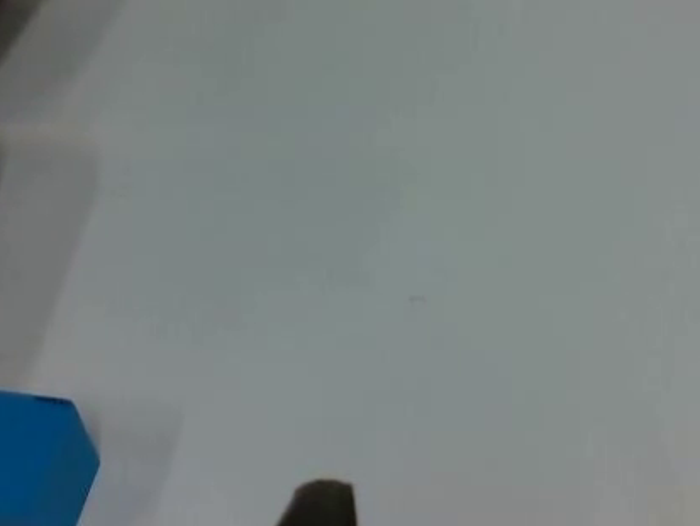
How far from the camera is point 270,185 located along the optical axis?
21.31 inches

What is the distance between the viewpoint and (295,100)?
1.912 feet

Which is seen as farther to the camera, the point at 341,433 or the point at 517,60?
the point at 517,60

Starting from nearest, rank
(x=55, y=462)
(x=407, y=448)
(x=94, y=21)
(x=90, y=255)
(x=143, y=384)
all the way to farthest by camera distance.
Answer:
(x=55, y=462), (x=407, y=448), (x=143, y=384), (x=90, y=255), (x=94, y=21)

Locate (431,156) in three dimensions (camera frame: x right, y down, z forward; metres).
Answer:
(0.043, -0.057, 0.548)

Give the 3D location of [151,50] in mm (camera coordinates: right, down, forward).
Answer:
(-116, -125, 618)

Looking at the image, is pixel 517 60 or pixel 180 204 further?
pixel 517 60

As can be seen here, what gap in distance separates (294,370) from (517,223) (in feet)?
0.452

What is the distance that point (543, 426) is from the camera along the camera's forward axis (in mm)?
439

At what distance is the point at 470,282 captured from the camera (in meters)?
0.492

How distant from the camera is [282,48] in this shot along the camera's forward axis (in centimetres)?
61.3

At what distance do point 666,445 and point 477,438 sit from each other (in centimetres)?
7.9

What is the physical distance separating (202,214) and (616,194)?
211 millimetres

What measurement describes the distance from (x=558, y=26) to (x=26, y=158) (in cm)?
31.2

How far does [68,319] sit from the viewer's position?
19.39 inches

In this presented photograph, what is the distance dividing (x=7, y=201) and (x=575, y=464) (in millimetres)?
316

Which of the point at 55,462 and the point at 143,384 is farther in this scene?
the point at 143,384

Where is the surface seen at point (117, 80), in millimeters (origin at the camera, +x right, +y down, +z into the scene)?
(-132, -104, 602)

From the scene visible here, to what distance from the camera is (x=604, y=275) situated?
1.606 feet

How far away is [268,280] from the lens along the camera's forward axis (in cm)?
50.0

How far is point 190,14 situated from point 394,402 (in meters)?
0.306

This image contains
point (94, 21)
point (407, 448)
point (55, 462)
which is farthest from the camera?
point (94, 21)

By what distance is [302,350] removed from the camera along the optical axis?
47.3 cm
